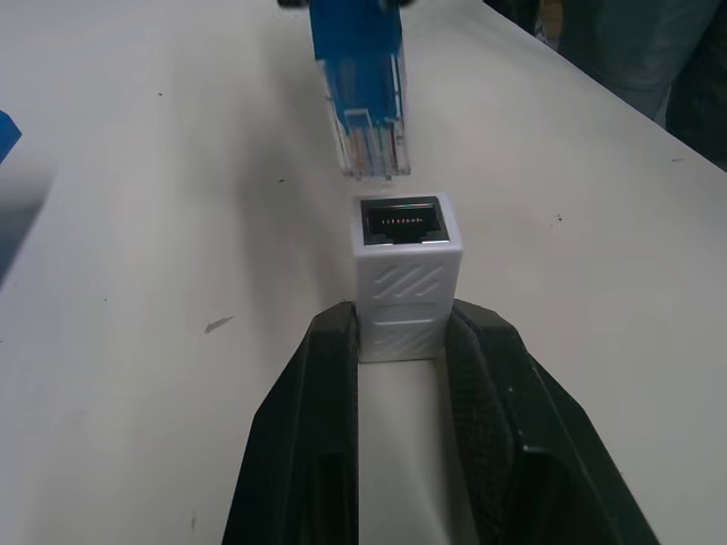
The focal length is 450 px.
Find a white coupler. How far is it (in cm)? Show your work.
Location: (402, 277)
Edges: (357, 279), (458, 275)
Span in pixels = √((458 - 357)² + (279 - 275)²) = 101 px
Real span ≈ 2.0 cm
Depth = focal length × real span / span in pixels = 450 × 2.0 / 101 = 8.9 cm
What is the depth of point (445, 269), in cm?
8.6
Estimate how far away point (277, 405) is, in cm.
6.8
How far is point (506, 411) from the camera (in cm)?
6.2
